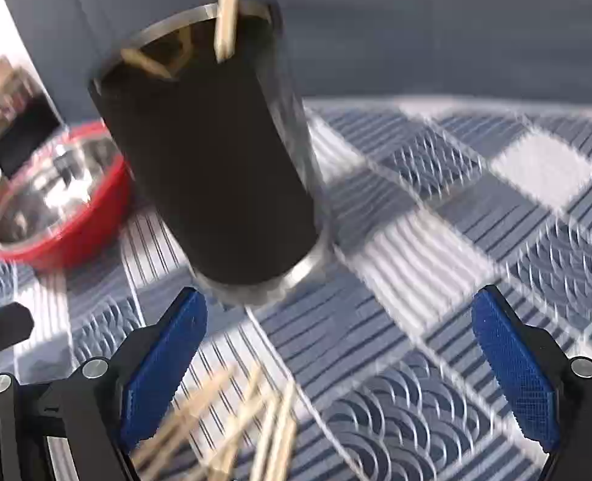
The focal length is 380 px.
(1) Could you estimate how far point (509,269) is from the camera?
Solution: 8.7 inches
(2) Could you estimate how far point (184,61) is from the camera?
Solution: 8.3 inches
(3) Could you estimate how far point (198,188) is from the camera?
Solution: 6.9 inches
